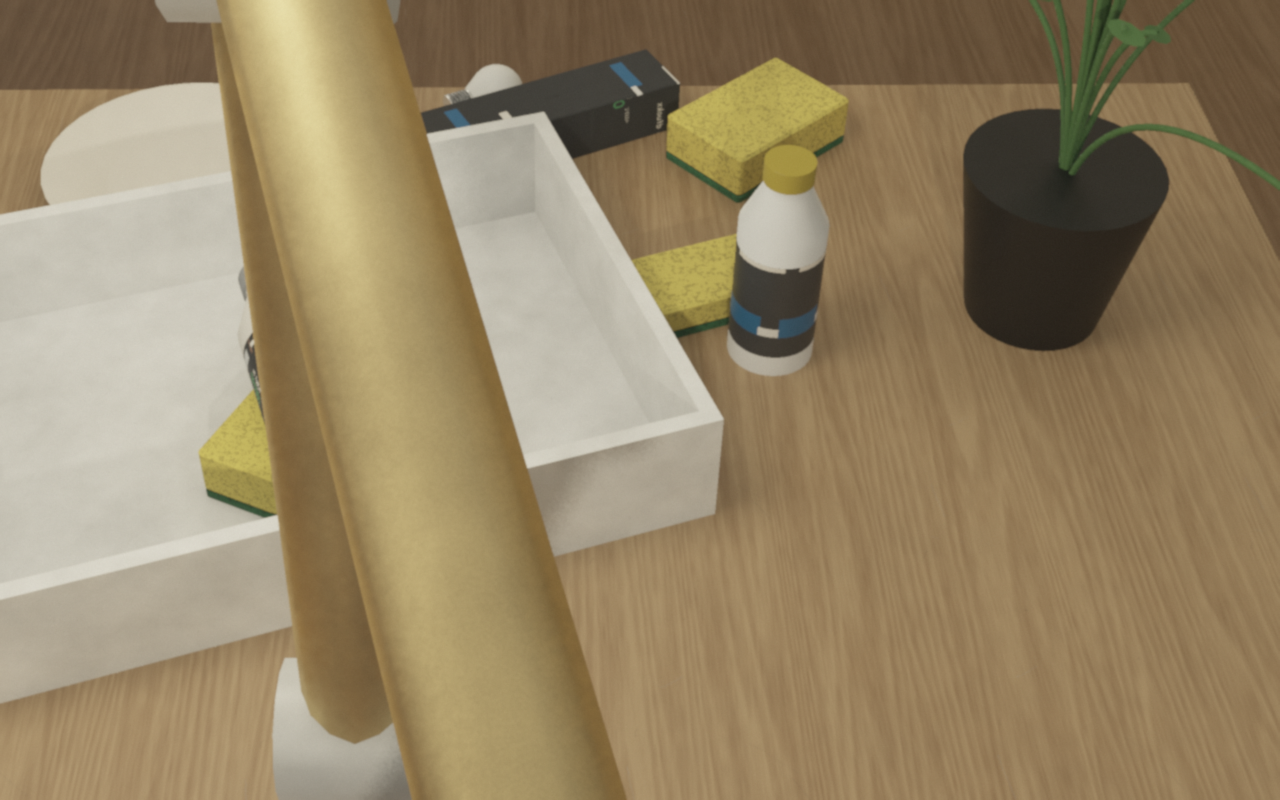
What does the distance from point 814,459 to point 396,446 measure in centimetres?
63.0

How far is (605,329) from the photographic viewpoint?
1.06 metres

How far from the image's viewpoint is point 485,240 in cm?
113.7

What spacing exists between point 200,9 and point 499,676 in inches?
8.91

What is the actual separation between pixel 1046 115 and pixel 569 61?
1.43m

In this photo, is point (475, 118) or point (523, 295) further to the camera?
point (475, 118)

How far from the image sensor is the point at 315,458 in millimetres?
594

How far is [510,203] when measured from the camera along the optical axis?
114.8 cm

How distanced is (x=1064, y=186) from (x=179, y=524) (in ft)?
1.79

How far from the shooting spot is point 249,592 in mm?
877

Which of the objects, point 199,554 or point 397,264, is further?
point 199,554

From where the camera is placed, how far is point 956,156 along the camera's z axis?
122.7cm

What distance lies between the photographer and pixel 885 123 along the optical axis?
4.114 feet

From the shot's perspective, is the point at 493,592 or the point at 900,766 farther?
the point at 900,766

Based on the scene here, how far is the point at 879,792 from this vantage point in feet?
2.77

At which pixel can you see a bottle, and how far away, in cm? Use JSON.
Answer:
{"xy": [778, 267], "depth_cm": 99.7}

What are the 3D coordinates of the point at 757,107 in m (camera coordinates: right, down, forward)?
(0.082, -0.203, 1.198)

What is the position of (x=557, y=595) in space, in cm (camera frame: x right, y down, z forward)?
(-1.9, 4.5, 39.3)
